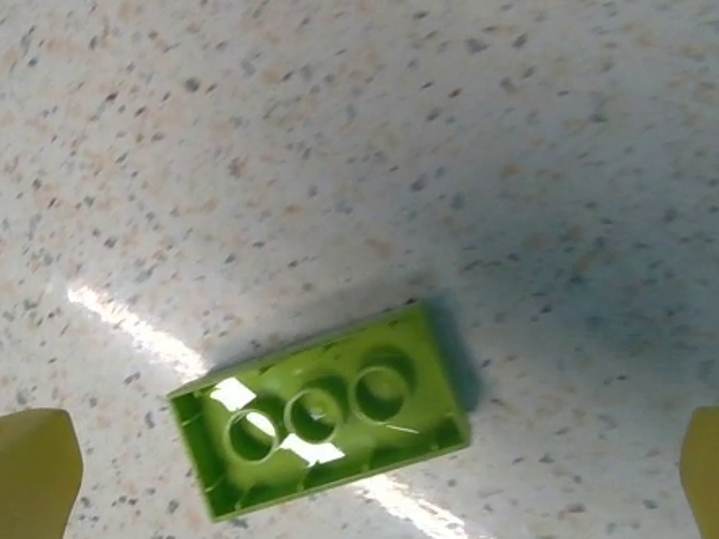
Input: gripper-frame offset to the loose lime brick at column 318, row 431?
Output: left: 1.3 centimeters, then down: 3.8 centimeters, then forward: 3.9 centimeters
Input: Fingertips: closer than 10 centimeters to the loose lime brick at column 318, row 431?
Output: yes
